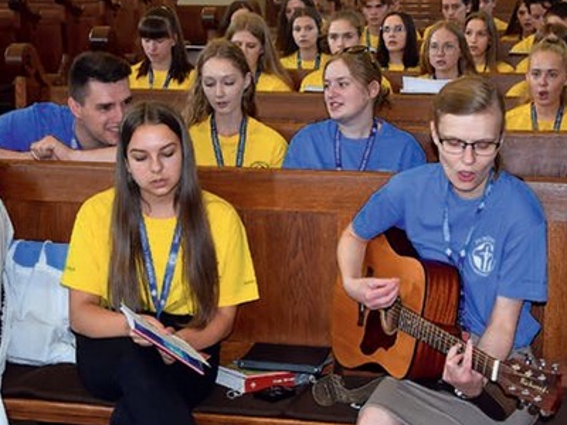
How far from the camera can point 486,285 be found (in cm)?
374

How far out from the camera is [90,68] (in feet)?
16.0

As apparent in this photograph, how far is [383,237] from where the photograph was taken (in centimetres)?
392

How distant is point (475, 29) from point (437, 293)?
459 cm

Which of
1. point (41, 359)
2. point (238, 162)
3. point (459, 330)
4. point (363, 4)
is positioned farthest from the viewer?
point (363, 4)

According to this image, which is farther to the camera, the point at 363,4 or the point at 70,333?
the point at 363,4

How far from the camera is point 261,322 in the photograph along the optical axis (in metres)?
4.55

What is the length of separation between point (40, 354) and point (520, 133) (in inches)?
76.8

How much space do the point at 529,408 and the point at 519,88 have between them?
353 cm

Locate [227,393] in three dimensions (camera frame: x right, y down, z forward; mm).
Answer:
(-158, 509, 4127)

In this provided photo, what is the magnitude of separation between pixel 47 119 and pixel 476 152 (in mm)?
2193

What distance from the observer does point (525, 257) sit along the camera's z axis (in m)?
3.67

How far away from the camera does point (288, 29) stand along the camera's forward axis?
9.04 m

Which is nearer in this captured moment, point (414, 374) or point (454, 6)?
point (414, 374)

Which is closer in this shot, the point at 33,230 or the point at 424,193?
the point at 424,193

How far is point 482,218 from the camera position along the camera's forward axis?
3.73 metres

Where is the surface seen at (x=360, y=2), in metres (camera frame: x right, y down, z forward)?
(0.56, -1.53, 10.63)

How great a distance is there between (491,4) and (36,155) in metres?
7.09

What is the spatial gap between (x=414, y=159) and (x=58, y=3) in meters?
7.80

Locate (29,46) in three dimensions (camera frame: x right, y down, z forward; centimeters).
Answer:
(-111, -73, 638)

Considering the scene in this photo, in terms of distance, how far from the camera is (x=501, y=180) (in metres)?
3.76

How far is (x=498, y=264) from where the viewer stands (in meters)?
3.71

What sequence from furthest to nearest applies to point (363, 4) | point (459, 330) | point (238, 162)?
1. point (363, 4)
2. point (238, 162)
3. point (459, 330)
